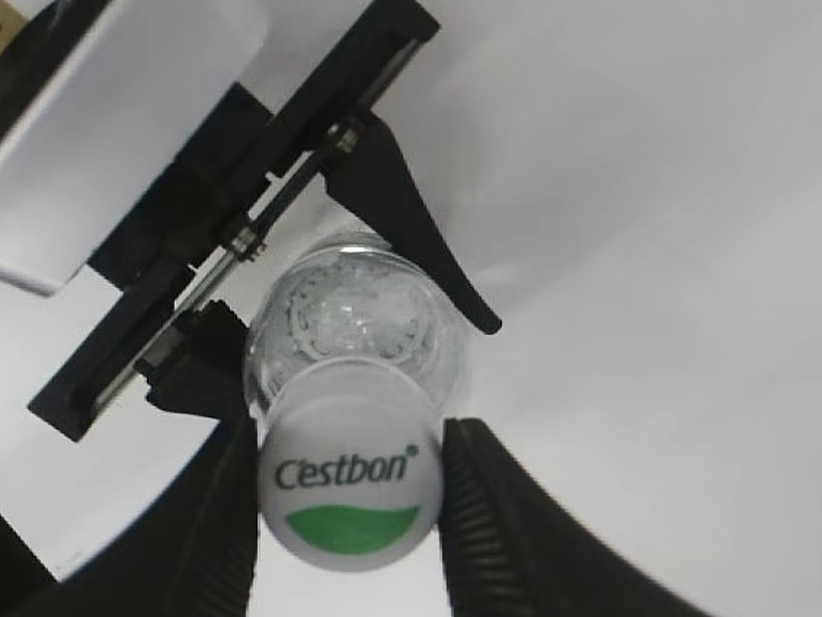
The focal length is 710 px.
Robot, how far are your fingertips from the cap at 349,485? (in inches)
=> 0.3 in.
